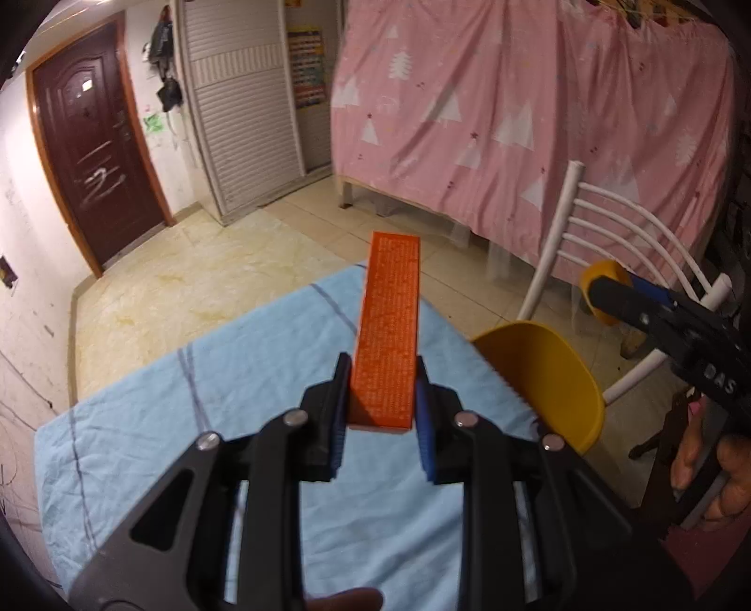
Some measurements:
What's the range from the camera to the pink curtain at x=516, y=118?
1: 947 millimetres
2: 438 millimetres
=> 1
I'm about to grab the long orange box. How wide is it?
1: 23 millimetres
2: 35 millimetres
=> 1
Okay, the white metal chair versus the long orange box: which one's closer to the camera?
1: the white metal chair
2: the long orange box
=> 2
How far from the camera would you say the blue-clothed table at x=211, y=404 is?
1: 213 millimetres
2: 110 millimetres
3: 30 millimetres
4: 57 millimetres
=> 1
